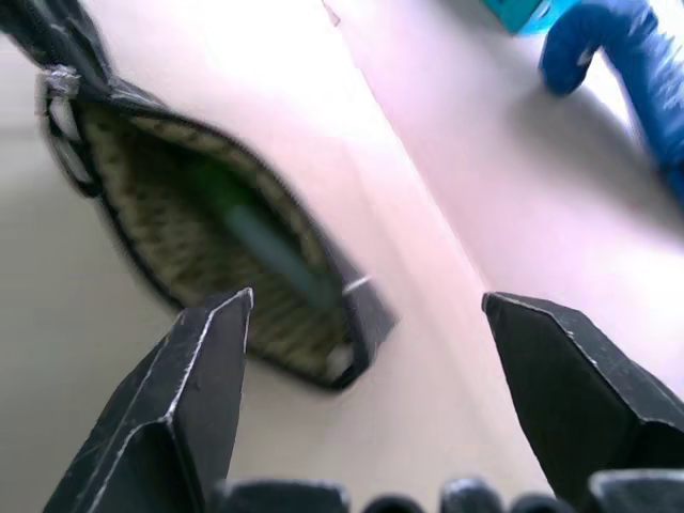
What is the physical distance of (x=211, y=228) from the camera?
0.697 feet

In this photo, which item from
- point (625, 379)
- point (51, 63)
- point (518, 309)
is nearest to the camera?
point (625, 379)

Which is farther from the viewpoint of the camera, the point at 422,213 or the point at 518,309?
the point at 422,213

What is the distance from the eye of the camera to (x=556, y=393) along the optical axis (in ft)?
0.241

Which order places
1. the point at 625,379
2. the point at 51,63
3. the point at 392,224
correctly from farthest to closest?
the point at 392,224, the point at 51,63, the point at 625,379

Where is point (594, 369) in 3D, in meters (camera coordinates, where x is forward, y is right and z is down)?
(0.064, 0.040, 0.017)

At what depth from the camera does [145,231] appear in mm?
188

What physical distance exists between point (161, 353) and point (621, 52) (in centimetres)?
43.6

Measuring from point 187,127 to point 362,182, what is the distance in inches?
6.36

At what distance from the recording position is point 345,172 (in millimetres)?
303

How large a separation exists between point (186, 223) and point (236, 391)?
5.40 inches

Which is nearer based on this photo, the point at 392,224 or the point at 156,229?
the point at 156,229

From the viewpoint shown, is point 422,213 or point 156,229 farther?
point 422,213

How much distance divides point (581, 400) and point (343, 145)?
0.273 m

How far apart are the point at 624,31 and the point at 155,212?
15.38 inches

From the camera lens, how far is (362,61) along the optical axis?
1.219 feet

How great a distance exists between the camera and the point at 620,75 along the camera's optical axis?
1.194ft

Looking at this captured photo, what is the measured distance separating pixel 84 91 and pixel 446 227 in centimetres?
23.3

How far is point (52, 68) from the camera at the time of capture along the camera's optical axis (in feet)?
0.504

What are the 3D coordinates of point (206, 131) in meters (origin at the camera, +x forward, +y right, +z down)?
(0.163, -0.050, -0.048)

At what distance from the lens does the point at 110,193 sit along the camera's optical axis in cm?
17.5

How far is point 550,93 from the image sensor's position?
0.432 m

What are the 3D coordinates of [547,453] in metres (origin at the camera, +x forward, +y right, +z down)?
(0.077, 0.039, 0.036)
